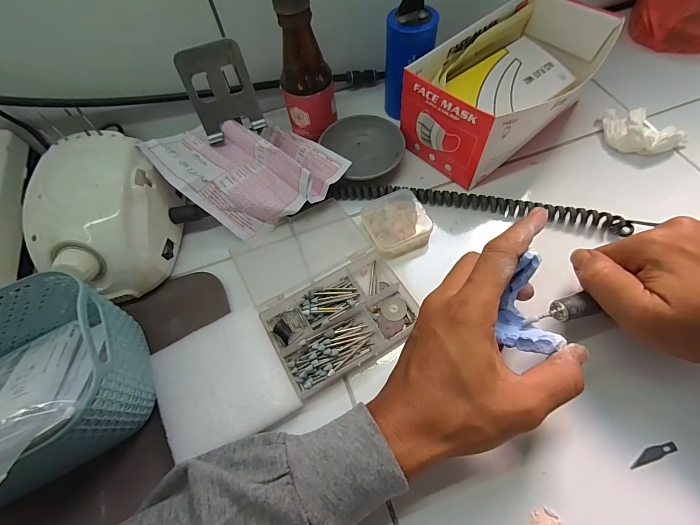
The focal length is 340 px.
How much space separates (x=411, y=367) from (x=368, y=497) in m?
0.076

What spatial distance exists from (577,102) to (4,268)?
59.6 centimetres

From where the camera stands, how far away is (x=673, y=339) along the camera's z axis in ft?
0.705

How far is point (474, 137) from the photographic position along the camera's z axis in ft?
0.991

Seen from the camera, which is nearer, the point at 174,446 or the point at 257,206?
the point at 174,446

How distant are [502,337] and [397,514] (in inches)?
5.48

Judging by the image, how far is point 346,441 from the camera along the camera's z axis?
20.1 cm

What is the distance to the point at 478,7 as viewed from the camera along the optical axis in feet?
1.471

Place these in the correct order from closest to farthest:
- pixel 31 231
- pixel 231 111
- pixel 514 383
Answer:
pixel 514 383
pixel 31 231
pixel 231 111

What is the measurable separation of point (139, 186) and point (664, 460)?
44.9 cm

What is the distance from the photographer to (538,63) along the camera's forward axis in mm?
370

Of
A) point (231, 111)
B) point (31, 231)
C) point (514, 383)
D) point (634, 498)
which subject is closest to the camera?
point (514, 383)

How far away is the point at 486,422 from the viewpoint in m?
0.192

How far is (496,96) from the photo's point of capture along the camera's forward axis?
350 mm

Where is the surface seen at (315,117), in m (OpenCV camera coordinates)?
(-0.036, -0.152, 0.356)

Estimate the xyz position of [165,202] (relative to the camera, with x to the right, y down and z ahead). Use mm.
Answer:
(-174, -56, 320)

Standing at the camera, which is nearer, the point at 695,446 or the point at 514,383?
the point at 514,383

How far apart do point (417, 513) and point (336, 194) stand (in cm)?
27.3

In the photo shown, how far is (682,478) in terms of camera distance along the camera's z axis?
22.7cm

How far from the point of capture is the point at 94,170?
0.283 metres

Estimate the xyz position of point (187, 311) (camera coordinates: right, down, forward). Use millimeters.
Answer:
(-146, 44, 307)

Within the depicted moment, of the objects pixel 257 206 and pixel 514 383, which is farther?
pixel 257 206

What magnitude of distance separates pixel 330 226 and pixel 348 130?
116mm
